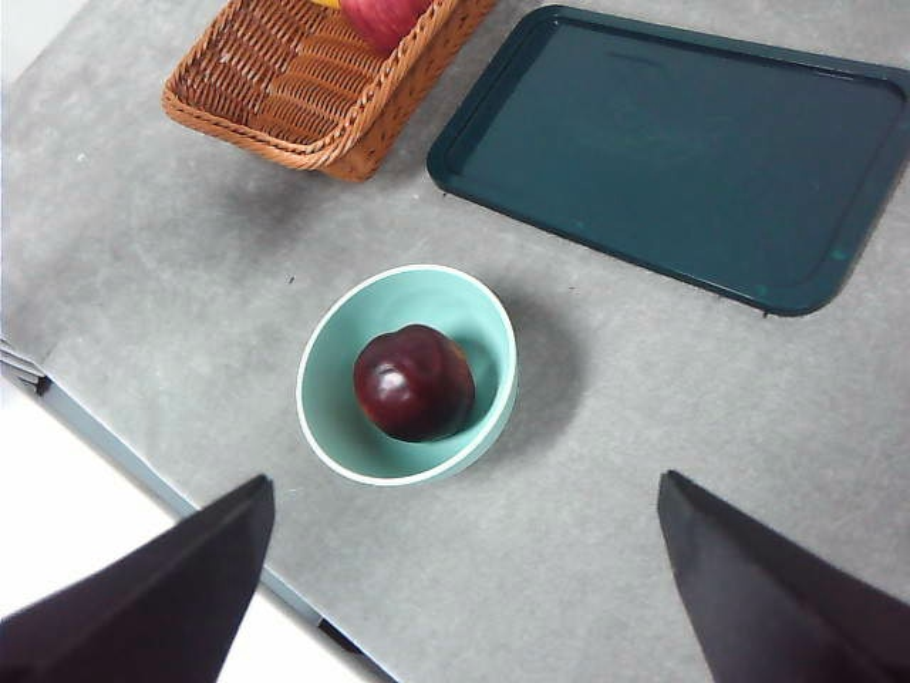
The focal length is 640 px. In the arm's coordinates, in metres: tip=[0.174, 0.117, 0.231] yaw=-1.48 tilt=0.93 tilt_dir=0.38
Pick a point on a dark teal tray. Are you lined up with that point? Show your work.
Dark teal tray: pixel (731, 167)
Spot straight below the gripper: (627, 611)
Offset right in the picture ≈ 0.086 m
Offset up in the picture ≈ 0.232 m
Picture right, in the arm's axes = (cos(yaw), sin(yaw)) = (cos(-1.48), sin(-1.48)) = (0.091, -0.996)
Picture up, in the arm's axes = (-sin(yaw), cos(yaw)) = (0.996, 0.091)
Move = offset right * picture right + offset up * picture up = 0.086 * (0.091, -0.996) + 0.232 * (0.996, 0.091) = (0.239, -0.065) m
Goal = tip + move = (0.174, 0.117) + (0.239, -0.065) = (0.413, 0.052) m
Distance to move = sqrt(0.239^2 + (-0.065)^2) = 0.248 m
Lined up (within 0.02 m)? 0.248 >= 0.02, so no
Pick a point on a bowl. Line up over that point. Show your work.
Bowl: pixel (441, 298)
Spot straight below the gripper: (627, 611)
Offset right in the picture ≈ -0.080 m
Offset up in the picture ≈ 0.163 m
Picture right, in the arm's axes = (cos(yaw), sin(yaw)) = (cos(-1.48), sin(-1.48)) = (0.091, -0.996)
Picture up, in the arm's axes = (-sin(yaw), cos(yaw)) = (0.996, 0.091)
Move = offset right * picture right + offset up * picture up = -0.080 * (0.091, -0.996) + 0.163 * (0.996, 0.091) = (0.155, 0.095) m
Goal = tip + move = (0.174, 0.117) + (0.155, 0.095) = (0.329, 0.212) m
Distance to move = sqrt(0.155^2 + 0.095^2) = 0.182 m
Lined up already (within 0.02 m)? 0.182 >= 0.02, so no
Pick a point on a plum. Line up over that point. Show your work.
Plum: pixel (413, 373)
Spot straight below the gripper: (627, 611)
Offset right in the picture ≈ -0.081 m
Offset up in the picture ≈ 0.102 m
Picture right, in the arm's axes = (cos(yaw), sin(yaw)) = (cos(-1.48), sin(-1.48)) = (0.091, -0.996)
Picture up, in the arm's axes = (-sin(yaw), cos(yaw)) = (0.996, 0.091)
Move = offset right * picture right + offset up * picture up = -0.081 * (0.091, -0.996) + 0.102 * (0.996, 0.091) = (0.094, 0.090) m
Goal = tip + move = (0.174, 0.117) + (0.094, 0.090) = (0.268, 0.207) m
Distance to move = sqrt(0.094^2 + 0.090^2) = 0.130 m
Lined up already (within 0.02 m)? 0.130 >= 0.02, so no
